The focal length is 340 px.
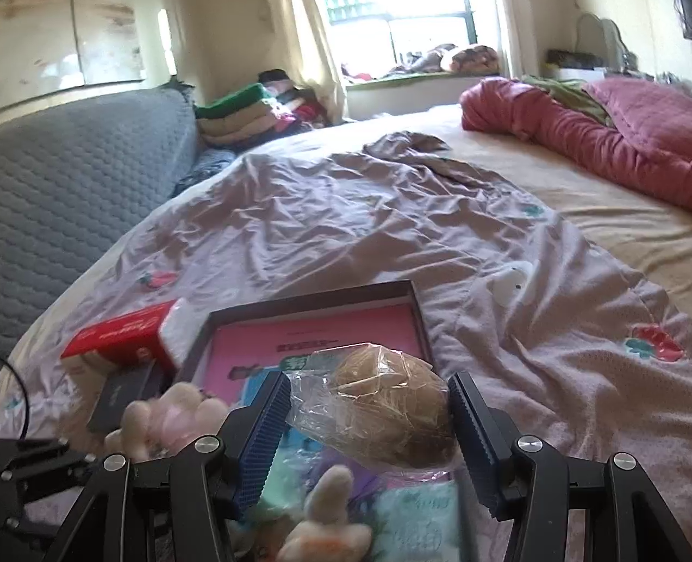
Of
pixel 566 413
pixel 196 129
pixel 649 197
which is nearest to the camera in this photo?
pixel 566 413

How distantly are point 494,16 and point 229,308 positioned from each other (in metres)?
3.272

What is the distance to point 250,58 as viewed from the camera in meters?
2.307

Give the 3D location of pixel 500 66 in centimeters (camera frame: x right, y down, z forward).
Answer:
(134.6, -197.0, 234.7)

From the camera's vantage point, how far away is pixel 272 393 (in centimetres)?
10.4

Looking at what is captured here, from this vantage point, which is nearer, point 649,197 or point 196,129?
point 649,197

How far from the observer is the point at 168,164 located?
1.335 meters

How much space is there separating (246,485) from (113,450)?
169 millimetres

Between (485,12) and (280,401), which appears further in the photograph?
(485,12)

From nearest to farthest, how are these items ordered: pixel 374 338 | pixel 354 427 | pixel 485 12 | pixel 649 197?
pixel 354 427 → pixel 374 338 → pixel 649 197 → pixel 485 12

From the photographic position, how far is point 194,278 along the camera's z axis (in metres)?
0.527

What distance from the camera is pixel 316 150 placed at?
118.6 centimetres

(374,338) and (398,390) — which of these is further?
(374,338)

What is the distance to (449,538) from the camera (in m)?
0.128

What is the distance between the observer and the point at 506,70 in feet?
7.504

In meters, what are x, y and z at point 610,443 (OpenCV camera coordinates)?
(0.182, 0.113, 0.158)

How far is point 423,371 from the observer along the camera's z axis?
0.377ft

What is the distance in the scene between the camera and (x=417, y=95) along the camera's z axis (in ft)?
8.523

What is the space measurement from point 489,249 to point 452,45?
3317 mm

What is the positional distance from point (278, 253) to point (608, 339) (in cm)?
47.0

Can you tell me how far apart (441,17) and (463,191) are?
11.305 feet

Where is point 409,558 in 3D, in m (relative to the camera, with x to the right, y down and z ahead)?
(0.028, 0.138, 0.123)

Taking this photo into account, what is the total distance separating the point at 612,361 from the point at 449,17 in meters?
3.881
